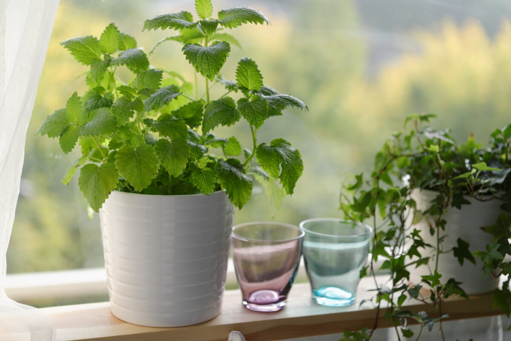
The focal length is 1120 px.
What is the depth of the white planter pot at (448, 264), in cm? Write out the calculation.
Opposite edges: (468, 197), (468, 294)
Physical size ~ 11.6 cm
Size in the image = 294 - 197 = 97 px
Distance = focal length * physical size / size in the image = 1120 * 11.6 / 97 = 133.9 cm
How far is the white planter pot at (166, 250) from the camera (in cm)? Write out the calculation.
Opposite edges: (166, 195), (166, 327)
Physical size ~ 14.5 cm
Size in the image = 327 - 195 = 132 px
Distance = focal length * physical size / size in the image = 1120 * 14.5 / 132 = 123.0 cm
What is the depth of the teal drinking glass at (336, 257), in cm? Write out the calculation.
Opposite edges: (336, 218), (336, 306)
Physical size ~ 10.5 cm
Size in the image = 306 - 218 = 88 px
Distance = focal length * physical size / size in the image = 1120 * 10.5 / 88 = 133.6 cm
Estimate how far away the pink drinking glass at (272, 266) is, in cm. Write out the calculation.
Opposite edges: (267, 222), (267, 311)
Physical size ~ 10.4 cm
Size in the image = 311 - 222 = 89 px
Distance = focal length * physical size / size in the image = 1120 * 10.4 / 89 = 130.9 cm
